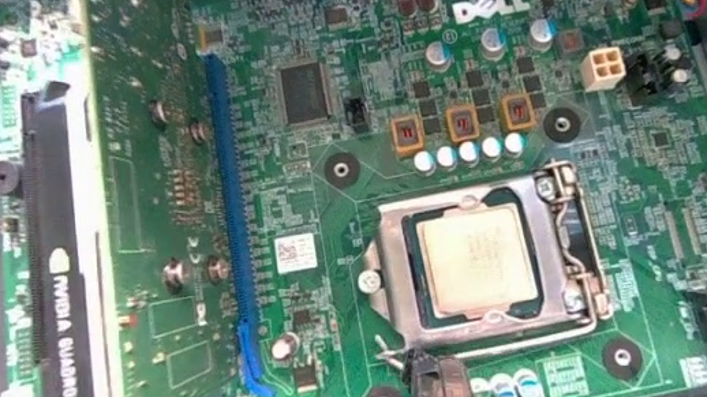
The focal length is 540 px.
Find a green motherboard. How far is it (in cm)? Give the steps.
Location: (325, 66)
Edges: (11, 158), (701, 72)
Span in the image = √((701 − 11)² + (158 − 72)²) = 695 px
Actual span ≈ 24.1 cm
Distance from the camera = focal length × actual span ÷ span in the image = 540 × 24.1 ÷ 695 = 18.7 cm
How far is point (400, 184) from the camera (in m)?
0.178
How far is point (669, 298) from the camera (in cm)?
16.8
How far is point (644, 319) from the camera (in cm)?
16.7
